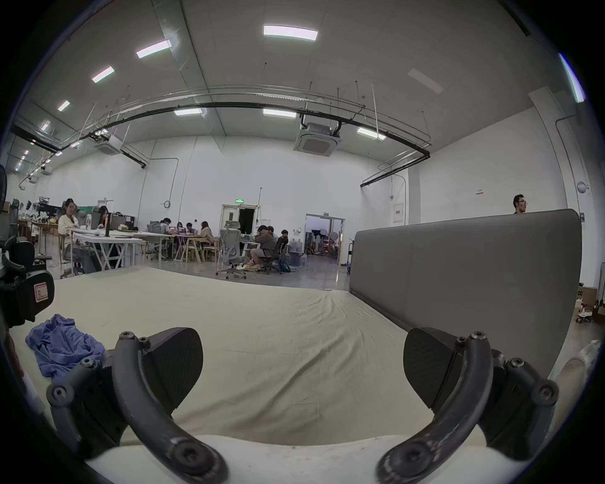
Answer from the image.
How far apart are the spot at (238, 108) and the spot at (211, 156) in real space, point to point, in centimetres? 249 cm
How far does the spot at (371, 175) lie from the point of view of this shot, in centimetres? 779 cm
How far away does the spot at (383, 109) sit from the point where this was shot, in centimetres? 422 cm
